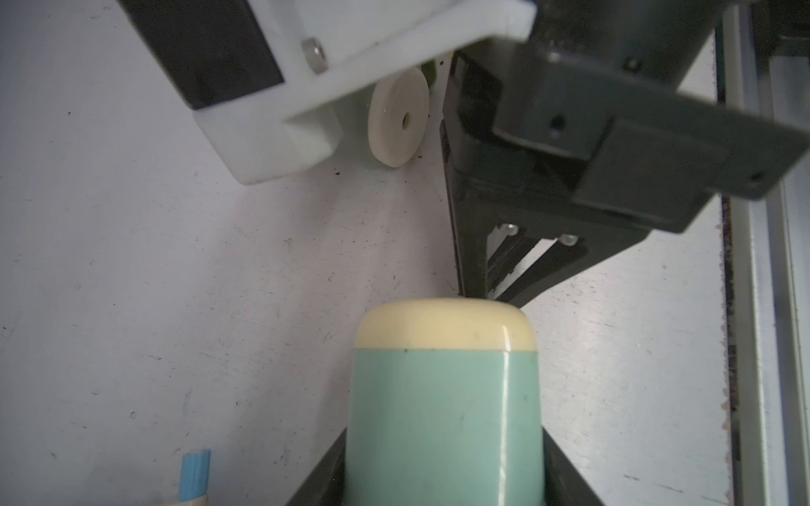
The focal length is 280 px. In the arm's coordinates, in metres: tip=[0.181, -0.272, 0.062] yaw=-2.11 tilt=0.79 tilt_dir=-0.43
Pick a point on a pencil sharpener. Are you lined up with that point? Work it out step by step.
Pencil sharpener: pixel (445, 394)
Going straight down, the gripper lands at: (442, 410)
Offset right in the picture ≈ 0.007 m
Offset up in the picture ≈ 0.014 m
Picture right, in the arm's axes = (cos(yaw), sin(yaw)) = (cos(-2.11), sin(-2.11)) = (-0.513, -0.858)
Picture up, in the arm's axes = (-sin(yaw), cos(yaw)) = (0.858, -0.513)
Move = offset right × picture right + offset up × picture up = 0.007 × (-0.513, -0.858) + 0.014 × (0.858, -0.513) = (0.008, -0.013) m
New position = tip + move = (0.181, -0.272) + (0.008, -0.013) = (0.189, -0.285) m
Distance to move = √(0.008² + (-0.013)²) = 0.015 m
Lined up (within 0.02 m)? 0.015 < 0.02, so yes
